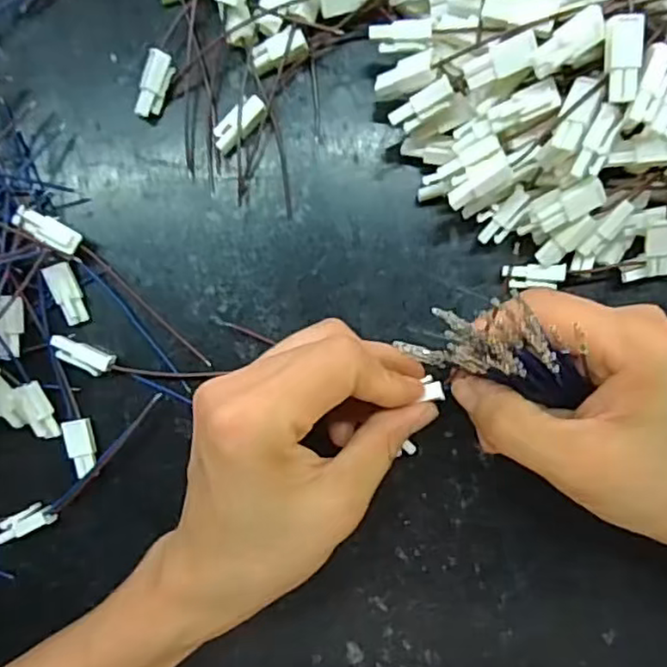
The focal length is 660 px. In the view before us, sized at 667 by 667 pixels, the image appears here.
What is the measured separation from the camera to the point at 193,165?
0.291 meters

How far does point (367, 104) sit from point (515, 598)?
22.3 cm

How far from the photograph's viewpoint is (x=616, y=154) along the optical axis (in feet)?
0.818

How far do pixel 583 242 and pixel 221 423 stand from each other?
161 millimetres

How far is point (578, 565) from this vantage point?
282 millimetres

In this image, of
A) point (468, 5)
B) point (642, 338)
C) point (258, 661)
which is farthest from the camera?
point (258, 661)

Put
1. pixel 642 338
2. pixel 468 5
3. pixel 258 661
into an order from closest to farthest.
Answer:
1. pixel 642 338
2. pixel 468 5
3. pixel 258 661

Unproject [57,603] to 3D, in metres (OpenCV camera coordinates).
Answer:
(-0.125, 0.124, 0.290)

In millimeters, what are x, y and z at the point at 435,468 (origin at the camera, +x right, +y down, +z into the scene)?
(45, 61, 286)

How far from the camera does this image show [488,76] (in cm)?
24.4

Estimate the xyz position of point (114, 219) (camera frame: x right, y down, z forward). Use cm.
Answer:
(-9.2, -4.6, 29.2)

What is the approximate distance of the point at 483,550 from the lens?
284mm

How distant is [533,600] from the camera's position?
0.284m

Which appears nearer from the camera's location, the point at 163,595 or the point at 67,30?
the point at 163,595

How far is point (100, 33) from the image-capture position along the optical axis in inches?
11.51

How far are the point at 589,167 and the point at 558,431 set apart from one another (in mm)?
96

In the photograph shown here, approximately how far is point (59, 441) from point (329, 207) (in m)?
0.152

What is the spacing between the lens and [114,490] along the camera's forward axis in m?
0.288

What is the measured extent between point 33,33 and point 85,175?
0.059 m

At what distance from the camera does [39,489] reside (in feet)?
0.929

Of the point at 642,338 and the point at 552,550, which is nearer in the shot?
the point at 642,338

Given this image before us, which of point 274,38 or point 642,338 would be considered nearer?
point 642,338

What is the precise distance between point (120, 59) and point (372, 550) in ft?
0.758
